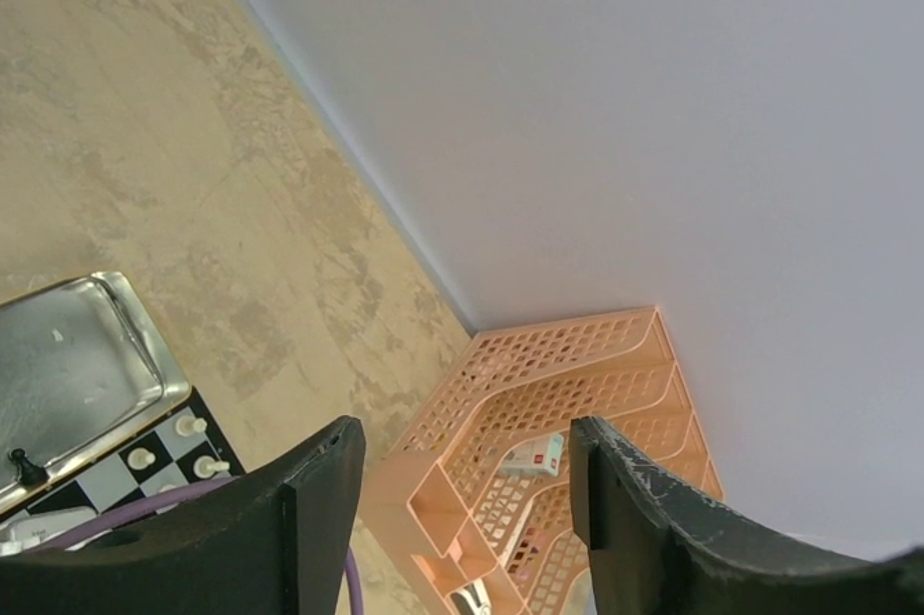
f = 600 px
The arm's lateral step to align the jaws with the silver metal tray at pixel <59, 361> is 32.6 cm to the left.
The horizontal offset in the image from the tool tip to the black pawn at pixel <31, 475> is 32.2 cm to the left.
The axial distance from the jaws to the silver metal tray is 19.7 cm.
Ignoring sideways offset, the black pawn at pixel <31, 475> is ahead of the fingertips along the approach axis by 11.9 cm.
